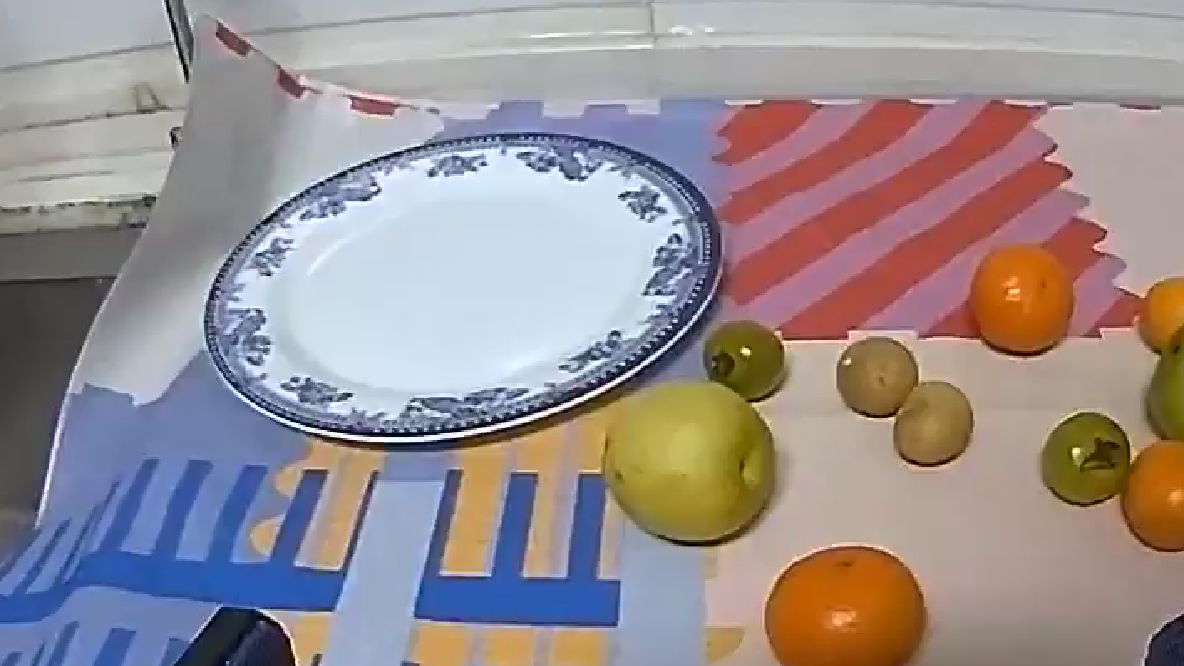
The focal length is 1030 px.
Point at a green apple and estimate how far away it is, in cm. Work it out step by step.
Position in the image: (690, 461)
Opposite edges: (603, 461), (774, 461)
Size in the image = 774 − 603 = 171 px
Real size ≈ 5.1 cm
Depth = focal length × real size / size in the image = 1030 × 5.1 / 171 = 30.7 cm
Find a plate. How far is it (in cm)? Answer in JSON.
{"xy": [466, 286], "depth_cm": 42.8}
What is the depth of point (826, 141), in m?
0.524
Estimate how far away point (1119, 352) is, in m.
0.388
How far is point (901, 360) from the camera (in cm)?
35.3
